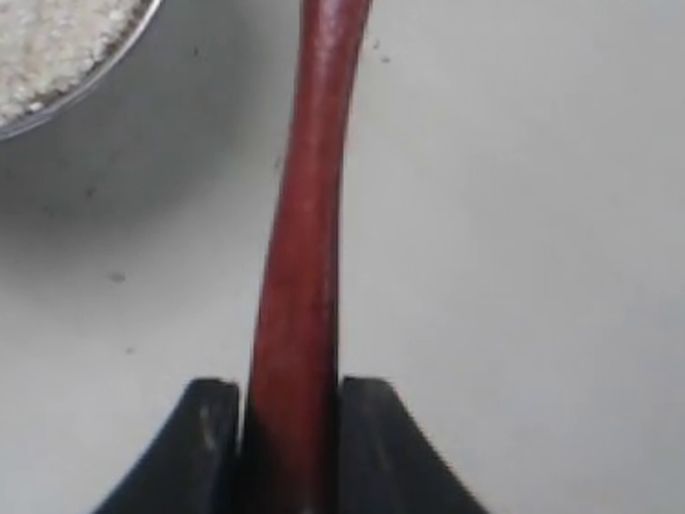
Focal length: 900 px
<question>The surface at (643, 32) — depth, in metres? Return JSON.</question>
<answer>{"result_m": 0.349}</answer>
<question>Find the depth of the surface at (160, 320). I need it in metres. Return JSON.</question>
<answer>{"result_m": 0.284}</answer>
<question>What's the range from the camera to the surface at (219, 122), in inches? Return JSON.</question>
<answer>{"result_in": 11.4}</answer>
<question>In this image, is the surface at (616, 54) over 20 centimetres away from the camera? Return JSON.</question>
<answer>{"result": true}</answer>
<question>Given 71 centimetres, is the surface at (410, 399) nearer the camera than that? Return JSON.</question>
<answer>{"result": true}</answer>
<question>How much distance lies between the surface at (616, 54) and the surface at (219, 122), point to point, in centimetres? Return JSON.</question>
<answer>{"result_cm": 15.7}</answer>
